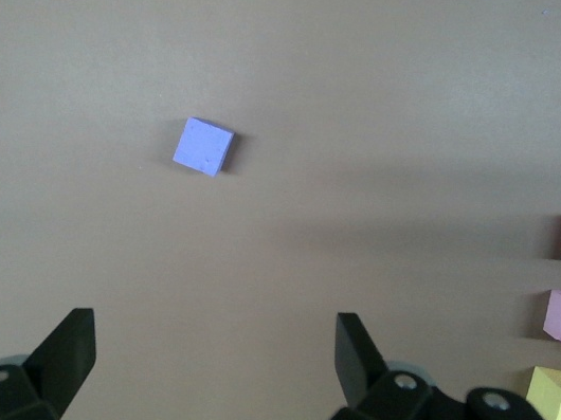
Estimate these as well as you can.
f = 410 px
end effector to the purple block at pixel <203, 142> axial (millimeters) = 365
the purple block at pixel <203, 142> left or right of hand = left
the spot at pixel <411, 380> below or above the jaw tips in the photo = below
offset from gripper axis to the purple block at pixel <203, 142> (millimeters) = 38 left / 77 up
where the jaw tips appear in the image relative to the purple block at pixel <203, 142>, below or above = below
